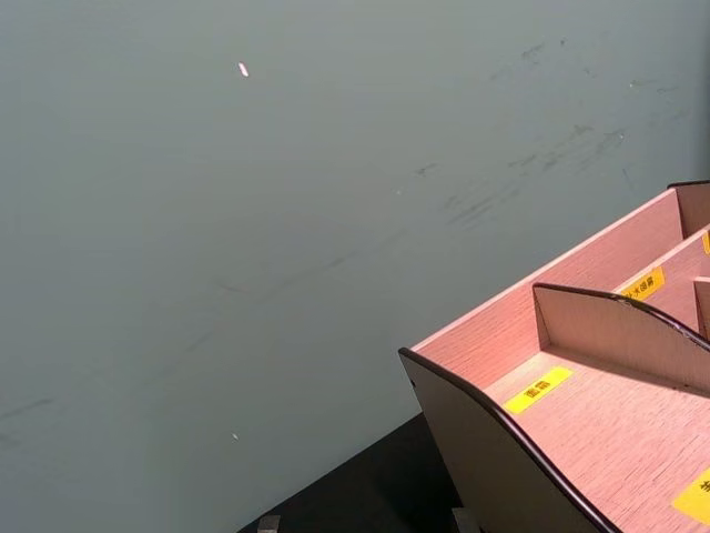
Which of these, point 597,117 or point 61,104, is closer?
point 61,104

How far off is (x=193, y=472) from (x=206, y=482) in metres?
0.02

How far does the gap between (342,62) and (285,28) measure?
54 mm

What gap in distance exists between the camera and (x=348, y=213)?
39.5cm

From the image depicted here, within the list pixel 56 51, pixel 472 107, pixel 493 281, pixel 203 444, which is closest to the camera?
pixel 56 51

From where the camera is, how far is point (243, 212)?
14.34 inches

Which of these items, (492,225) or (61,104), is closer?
(61,104)

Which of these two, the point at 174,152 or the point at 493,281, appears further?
the point at 493,281

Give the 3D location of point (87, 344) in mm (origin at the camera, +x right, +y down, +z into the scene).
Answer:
(-210, 66, 337)

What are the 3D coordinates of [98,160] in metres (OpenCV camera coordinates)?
(-0.193, -0.074, 0.324)

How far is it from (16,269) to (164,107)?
161 mm

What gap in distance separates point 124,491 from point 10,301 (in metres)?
0.18

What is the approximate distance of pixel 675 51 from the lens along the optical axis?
50.4 centimetres

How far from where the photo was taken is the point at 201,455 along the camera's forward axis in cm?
37.8

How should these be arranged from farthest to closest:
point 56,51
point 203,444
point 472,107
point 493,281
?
point 493,281
point 472,107
point 203,444
point 56,51

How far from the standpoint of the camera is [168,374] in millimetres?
360

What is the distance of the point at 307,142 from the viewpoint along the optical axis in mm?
375

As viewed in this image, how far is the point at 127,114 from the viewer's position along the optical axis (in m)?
0.33

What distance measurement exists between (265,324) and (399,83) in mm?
247

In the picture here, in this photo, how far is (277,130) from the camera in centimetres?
36.5

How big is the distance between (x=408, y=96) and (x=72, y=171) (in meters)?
0.28

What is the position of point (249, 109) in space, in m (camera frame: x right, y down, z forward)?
(-0.088, -0.123, 0.355)

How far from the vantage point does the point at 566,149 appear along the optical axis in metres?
0.47
